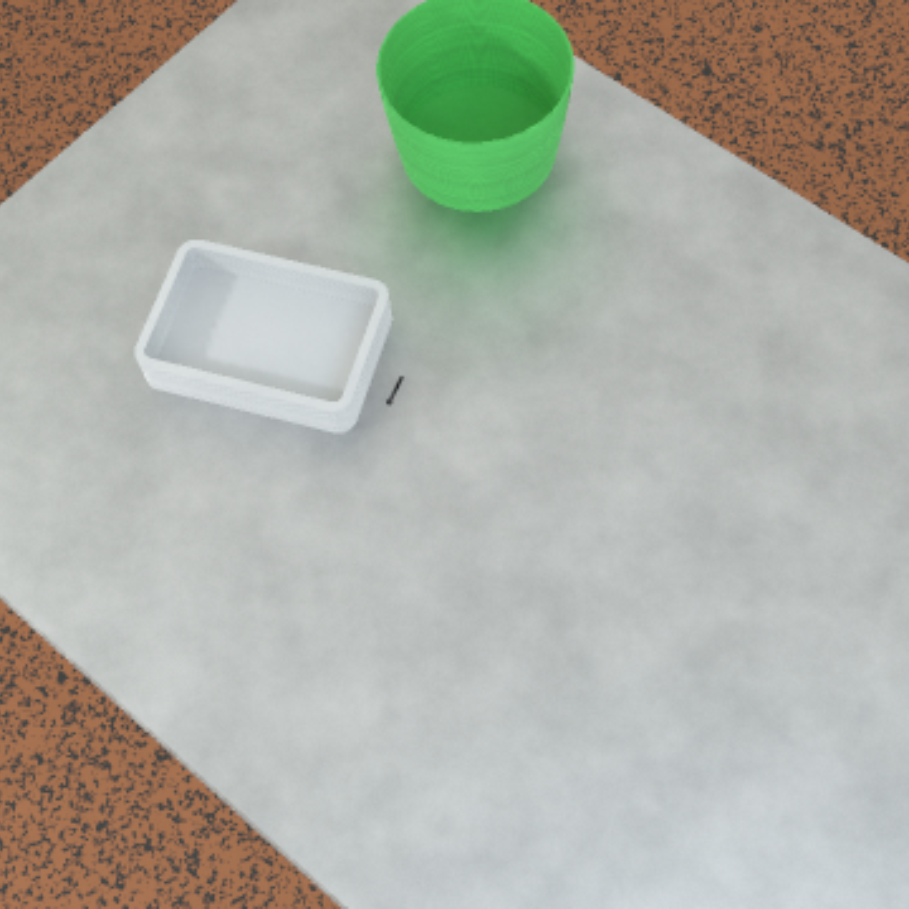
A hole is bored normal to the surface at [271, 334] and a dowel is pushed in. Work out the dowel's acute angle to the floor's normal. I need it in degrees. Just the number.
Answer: 0
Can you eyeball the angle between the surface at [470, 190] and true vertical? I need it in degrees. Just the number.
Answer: 8
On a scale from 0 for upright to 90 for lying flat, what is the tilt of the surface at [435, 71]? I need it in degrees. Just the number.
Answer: 8
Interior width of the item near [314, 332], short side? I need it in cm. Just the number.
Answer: 10
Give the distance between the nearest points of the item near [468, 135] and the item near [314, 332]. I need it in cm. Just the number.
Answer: 9
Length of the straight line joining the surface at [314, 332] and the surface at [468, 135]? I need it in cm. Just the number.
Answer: 21
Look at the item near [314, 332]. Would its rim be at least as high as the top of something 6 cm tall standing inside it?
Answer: No.
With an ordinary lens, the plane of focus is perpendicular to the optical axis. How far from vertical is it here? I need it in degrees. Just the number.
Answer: 64
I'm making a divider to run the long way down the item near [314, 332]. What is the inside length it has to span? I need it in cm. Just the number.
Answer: 15
